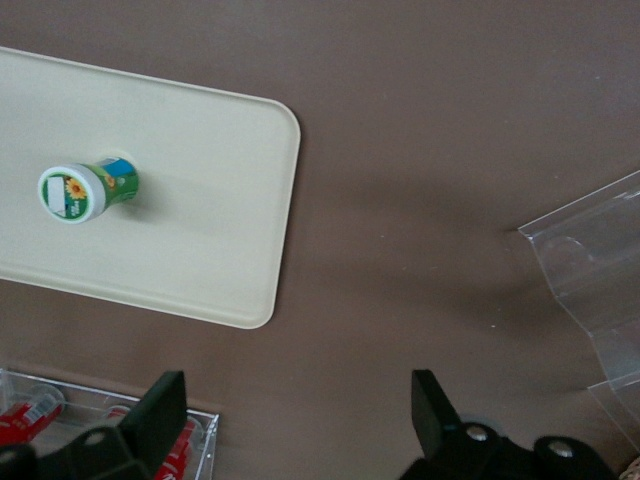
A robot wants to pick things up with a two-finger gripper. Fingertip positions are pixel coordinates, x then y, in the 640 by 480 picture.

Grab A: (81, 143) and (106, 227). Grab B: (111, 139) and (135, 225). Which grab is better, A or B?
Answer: A

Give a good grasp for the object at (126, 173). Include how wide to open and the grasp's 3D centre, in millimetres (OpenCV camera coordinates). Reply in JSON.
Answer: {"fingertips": [[69, 150], [106, 223]], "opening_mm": 76, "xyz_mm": [-232, -51, 376]}

